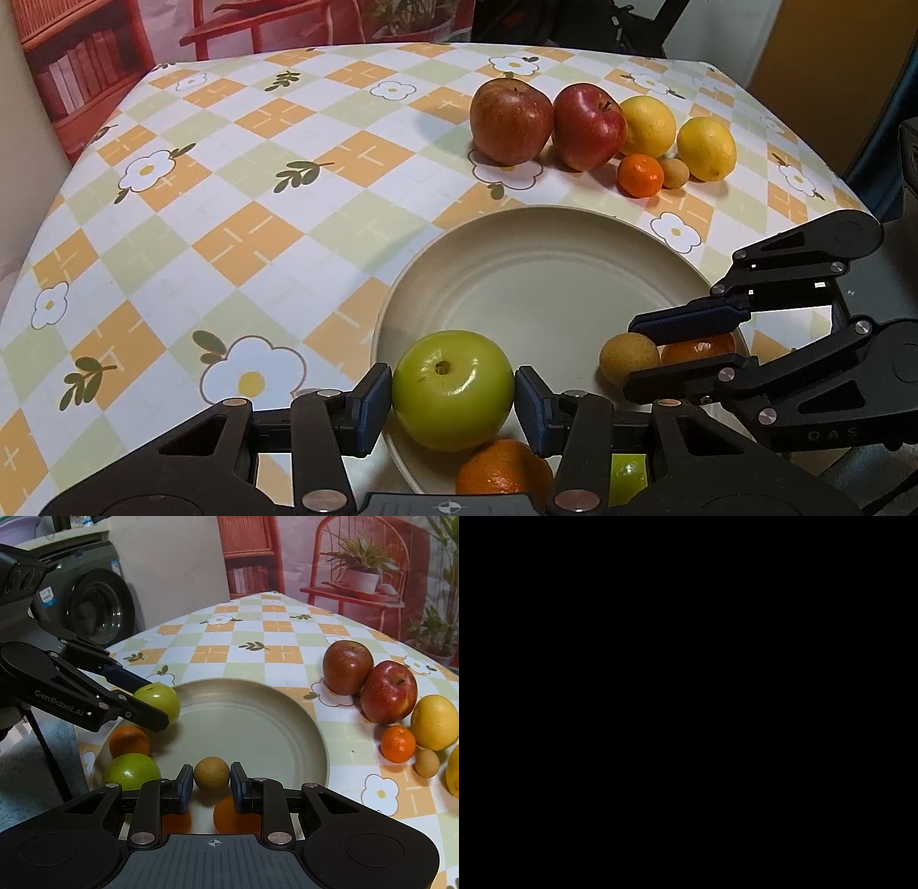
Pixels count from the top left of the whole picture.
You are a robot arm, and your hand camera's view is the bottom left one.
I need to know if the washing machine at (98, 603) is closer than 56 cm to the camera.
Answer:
No.
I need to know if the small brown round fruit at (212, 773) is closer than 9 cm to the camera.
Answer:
No.
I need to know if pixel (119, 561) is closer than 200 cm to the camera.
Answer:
Yes.
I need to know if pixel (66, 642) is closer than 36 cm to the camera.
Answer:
Yes.
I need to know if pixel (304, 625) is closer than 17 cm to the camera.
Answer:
No.
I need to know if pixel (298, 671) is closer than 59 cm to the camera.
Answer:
Yes.
